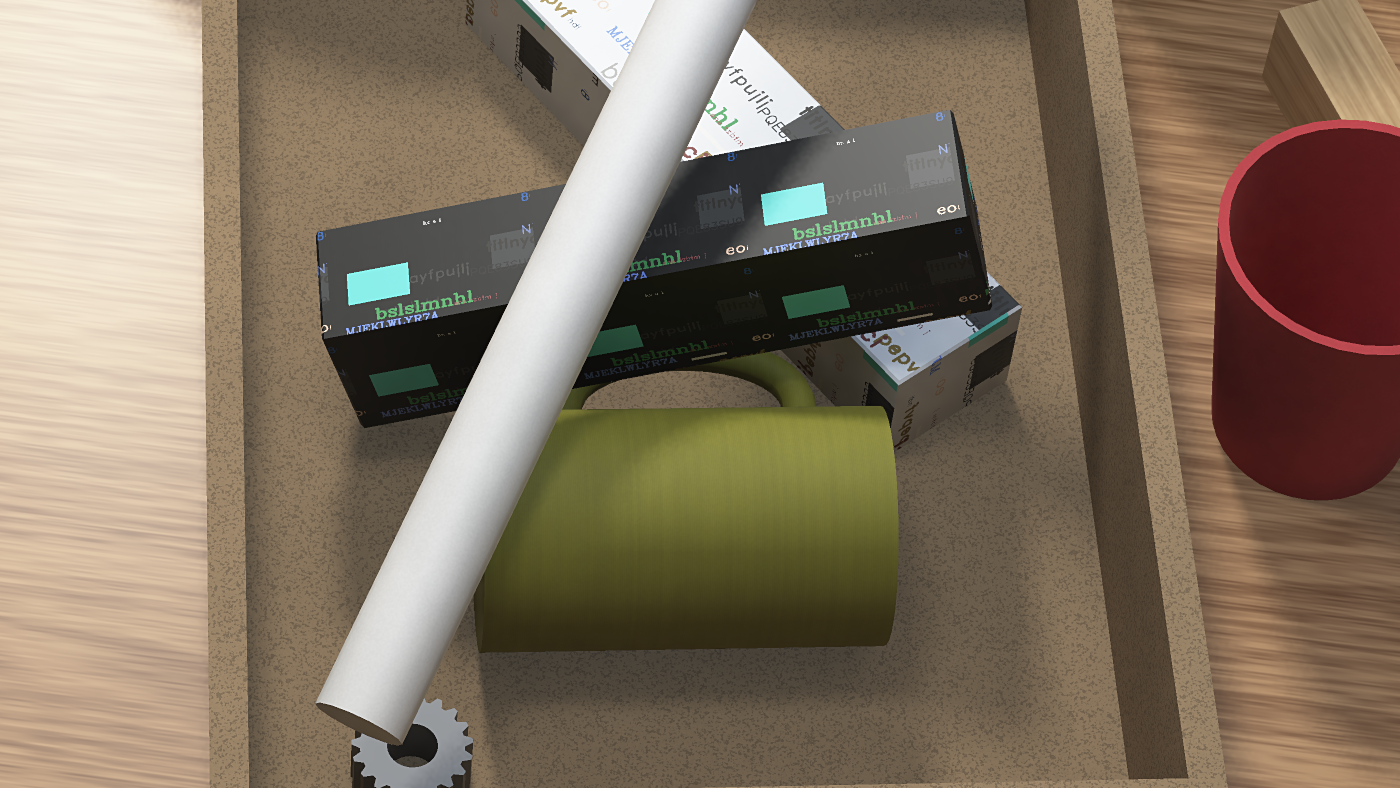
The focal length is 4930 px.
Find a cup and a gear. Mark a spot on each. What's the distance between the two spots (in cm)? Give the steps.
Cup: at (1329, 281), depth ≈ 142.1 cm
Gear: at (423, 742), depth ≈ 133.0 cm
Difference in the image plane ≈ 28.6 cm
Depth difference = 142.1 − 133.0 = 9.1 cm
Total distance = √(difference in the image plane² + depth difference²) = √(28.6² + 9.1²) = 30.0 cm
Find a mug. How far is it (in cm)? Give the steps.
Pixel: (701, 527)
Edges: (517, 504), (897, 498)
Apparent size = √((897 − 517)² + (504 − 498)²) = 380 px
Physical size ≈ 10.2 cm
Distance = focal length × physical size ÷ apparent size = 4930 × 10.2 ÷ 380 = 132.3 cm
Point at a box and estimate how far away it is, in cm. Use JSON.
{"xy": [691, 272], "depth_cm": 133.2}
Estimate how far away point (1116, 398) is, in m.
1.361
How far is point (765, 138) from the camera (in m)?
1.421
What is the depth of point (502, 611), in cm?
131.6
